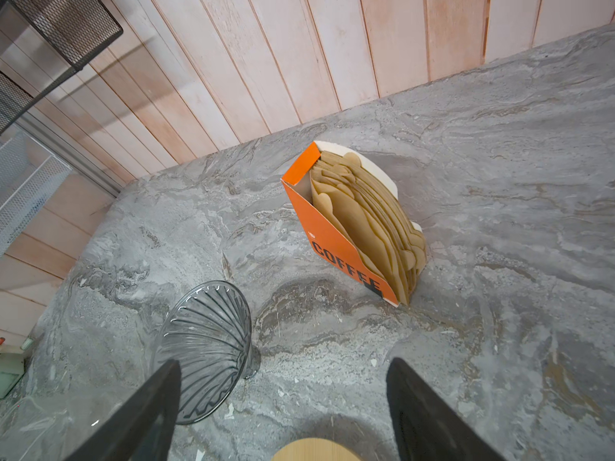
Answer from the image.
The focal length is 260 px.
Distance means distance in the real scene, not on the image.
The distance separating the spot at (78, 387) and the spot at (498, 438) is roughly 51.8 centimetres.
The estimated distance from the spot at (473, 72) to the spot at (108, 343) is 66.9 centimetres.
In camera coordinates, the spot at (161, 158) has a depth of 63.1 centimetres.
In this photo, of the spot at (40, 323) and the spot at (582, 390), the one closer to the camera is the spot at (582, 390).
